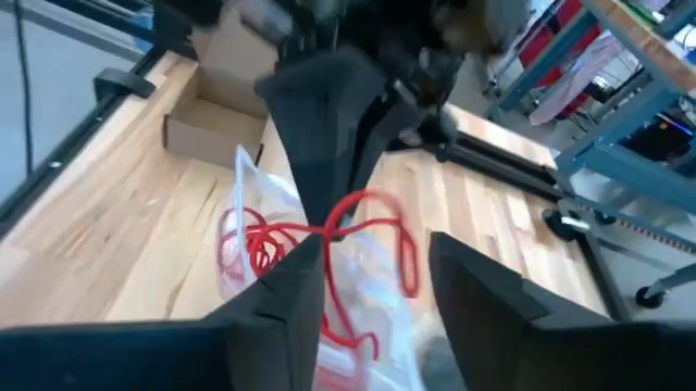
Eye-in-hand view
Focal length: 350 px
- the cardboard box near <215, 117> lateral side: left
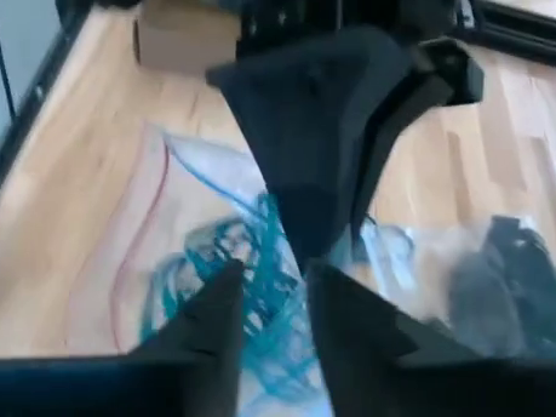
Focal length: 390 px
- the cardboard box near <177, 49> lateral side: left
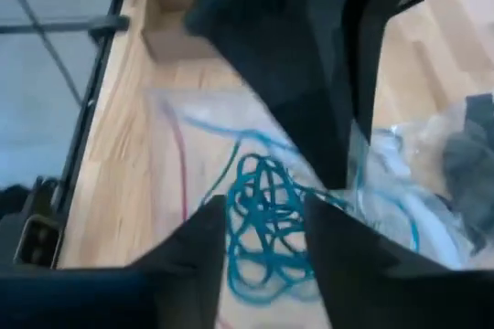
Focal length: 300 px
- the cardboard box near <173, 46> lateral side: left
